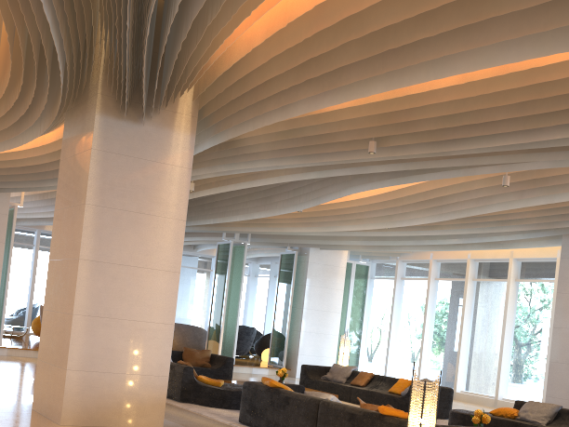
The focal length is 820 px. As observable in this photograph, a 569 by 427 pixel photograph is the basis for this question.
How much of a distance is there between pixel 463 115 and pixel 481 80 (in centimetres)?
60

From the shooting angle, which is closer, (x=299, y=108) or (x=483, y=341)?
(x=299, y=108)

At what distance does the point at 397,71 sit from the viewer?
23.8ft

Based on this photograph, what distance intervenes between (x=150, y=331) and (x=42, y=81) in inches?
133

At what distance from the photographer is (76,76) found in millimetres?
10024

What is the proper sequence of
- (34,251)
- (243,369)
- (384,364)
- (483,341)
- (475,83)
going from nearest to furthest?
1. (475,83)
2. (483,341)
3. (243,369)
4. (384,364)
5. (34,251)

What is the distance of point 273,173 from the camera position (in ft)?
41.3

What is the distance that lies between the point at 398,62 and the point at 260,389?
502cm

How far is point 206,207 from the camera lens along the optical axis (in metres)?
18.4

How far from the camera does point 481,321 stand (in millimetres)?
20082

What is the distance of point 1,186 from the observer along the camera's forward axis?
1660 cm

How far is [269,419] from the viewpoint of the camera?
1010 cm

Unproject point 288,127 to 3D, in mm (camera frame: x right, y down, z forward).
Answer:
(48, -1060, 10549)

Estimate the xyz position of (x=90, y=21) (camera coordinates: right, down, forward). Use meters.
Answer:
(-1.88, -1.84, 8.18)

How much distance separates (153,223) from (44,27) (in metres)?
3.03

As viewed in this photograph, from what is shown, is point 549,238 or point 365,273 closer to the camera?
point 549,238

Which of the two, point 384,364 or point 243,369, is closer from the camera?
point 243,369

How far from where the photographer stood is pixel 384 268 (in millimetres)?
23651

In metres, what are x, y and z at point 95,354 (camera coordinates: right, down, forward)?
(-2.15, 1.60, 9.20)

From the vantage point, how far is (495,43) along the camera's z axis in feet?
21.2

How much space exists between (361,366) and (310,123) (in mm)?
14652

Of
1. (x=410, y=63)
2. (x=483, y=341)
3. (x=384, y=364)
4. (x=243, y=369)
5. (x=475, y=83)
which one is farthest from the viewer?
(x=384, y=364)

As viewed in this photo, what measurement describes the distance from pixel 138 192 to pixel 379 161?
321 centimetres
